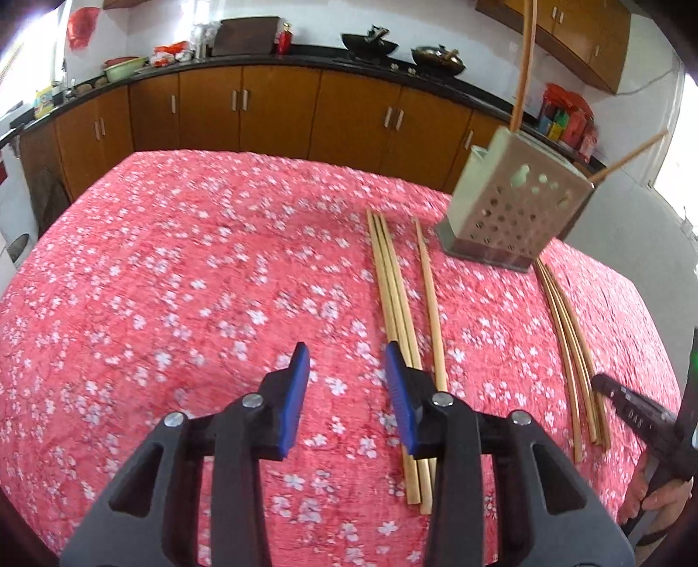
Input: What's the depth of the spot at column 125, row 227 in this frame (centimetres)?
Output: 19.4
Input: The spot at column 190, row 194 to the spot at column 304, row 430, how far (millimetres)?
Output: 258
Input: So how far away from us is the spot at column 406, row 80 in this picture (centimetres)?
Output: 92.4
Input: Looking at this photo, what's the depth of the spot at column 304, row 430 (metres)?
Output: 0.127
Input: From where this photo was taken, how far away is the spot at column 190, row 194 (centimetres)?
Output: 24.4
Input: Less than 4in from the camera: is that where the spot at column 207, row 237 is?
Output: Nope
